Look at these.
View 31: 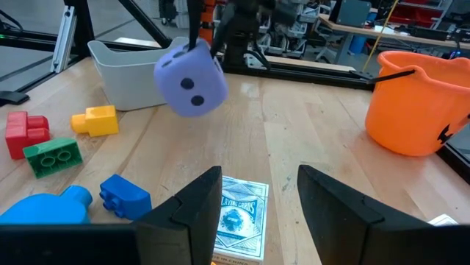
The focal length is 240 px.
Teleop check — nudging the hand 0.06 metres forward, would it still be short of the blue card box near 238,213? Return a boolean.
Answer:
true
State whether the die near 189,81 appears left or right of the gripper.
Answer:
left
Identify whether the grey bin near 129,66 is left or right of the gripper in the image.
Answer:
left
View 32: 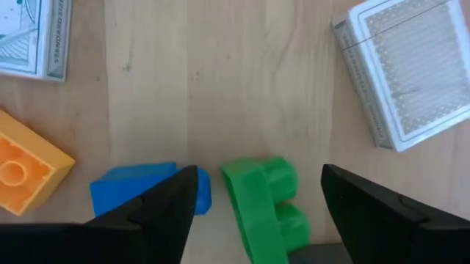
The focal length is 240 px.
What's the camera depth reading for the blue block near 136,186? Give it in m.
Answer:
0.118 metres
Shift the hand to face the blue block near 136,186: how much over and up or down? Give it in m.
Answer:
0.060 metres left and 0.010 metres down
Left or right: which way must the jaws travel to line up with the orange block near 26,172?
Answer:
left
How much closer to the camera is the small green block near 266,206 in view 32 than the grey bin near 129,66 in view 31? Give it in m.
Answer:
0.228 metres
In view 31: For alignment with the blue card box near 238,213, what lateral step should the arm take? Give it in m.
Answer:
0.008 metres left
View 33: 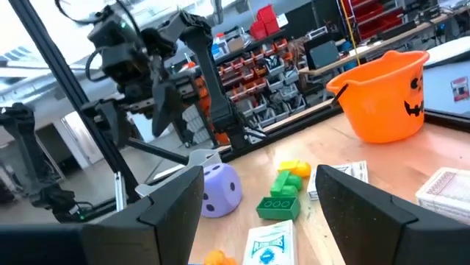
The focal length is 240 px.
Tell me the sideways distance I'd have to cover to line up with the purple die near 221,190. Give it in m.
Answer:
0.038 metres left
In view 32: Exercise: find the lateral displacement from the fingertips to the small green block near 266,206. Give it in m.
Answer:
0.005 metres right
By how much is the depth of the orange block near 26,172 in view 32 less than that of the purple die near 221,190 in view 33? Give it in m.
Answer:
0.316 metres
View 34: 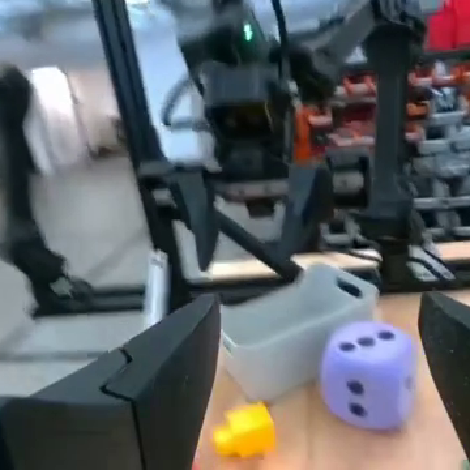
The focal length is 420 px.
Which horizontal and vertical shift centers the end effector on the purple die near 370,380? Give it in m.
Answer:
0.076 metres right and 0.208 metres down
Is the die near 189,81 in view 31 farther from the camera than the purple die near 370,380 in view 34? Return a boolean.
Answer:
false
